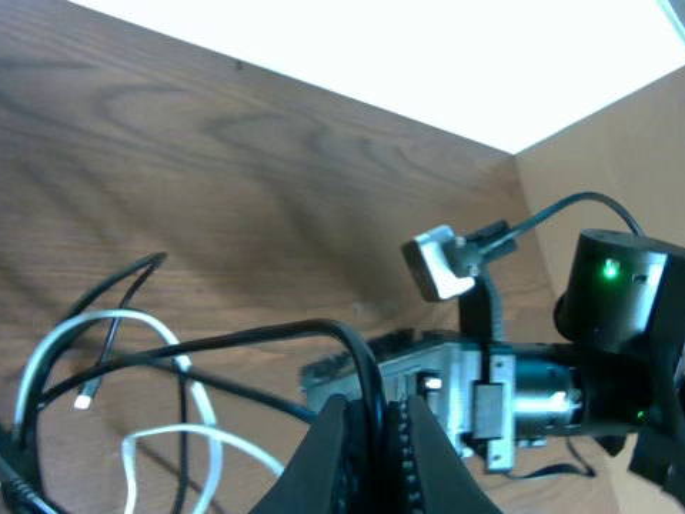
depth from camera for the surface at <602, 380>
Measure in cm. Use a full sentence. Looking through the camera, the surface at <602, 380> is about 25.4 centimeters away.
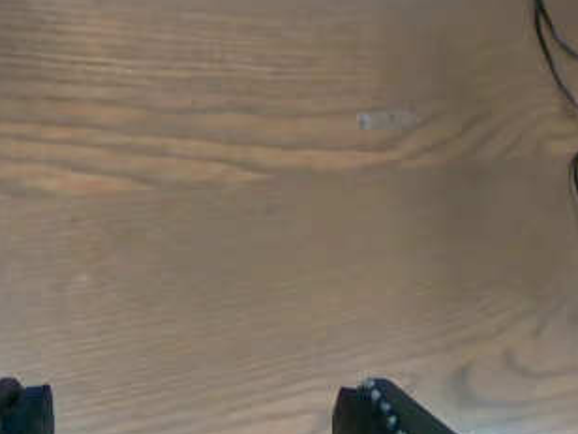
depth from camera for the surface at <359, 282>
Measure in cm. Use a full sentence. Looking through the camera, the surface at <359, 282> is about 50.8 centimeters away.
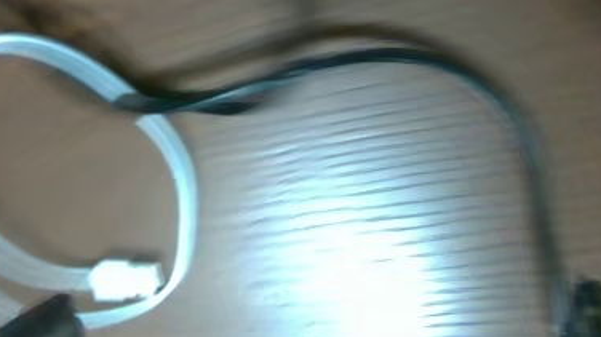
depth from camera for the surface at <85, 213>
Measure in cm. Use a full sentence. Looking through the camera, the surface at <85, 213> is about 21.4 centimeters away.
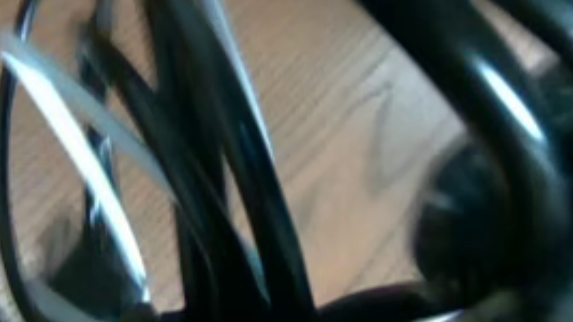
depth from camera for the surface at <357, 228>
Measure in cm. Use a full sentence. Looking through the camera, the surface at <357, 228> is about 38.8 centimeters away.
